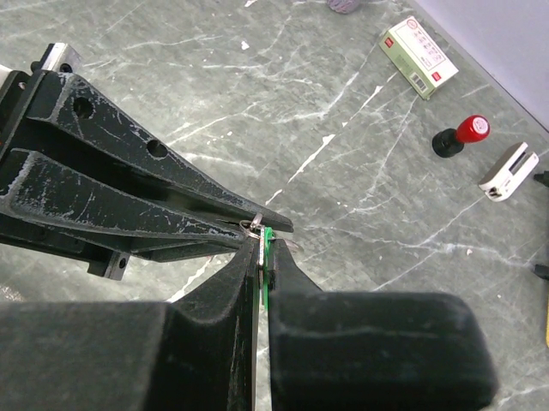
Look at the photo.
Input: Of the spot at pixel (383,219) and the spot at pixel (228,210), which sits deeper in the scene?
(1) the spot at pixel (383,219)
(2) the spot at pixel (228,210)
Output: 1
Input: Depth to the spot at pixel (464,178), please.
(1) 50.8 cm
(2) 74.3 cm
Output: 1
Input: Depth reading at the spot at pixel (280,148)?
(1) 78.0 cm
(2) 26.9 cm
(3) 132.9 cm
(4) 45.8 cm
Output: 4
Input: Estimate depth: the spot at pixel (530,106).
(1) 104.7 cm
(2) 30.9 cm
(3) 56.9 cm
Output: 3
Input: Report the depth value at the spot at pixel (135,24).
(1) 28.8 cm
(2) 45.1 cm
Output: 2
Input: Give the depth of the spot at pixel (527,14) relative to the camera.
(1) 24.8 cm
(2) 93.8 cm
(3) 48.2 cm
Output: 3
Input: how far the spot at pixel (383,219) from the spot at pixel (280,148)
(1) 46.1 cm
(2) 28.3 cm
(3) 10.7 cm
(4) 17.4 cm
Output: 4
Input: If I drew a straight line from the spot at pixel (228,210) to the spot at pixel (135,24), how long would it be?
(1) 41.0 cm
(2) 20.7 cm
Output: 1
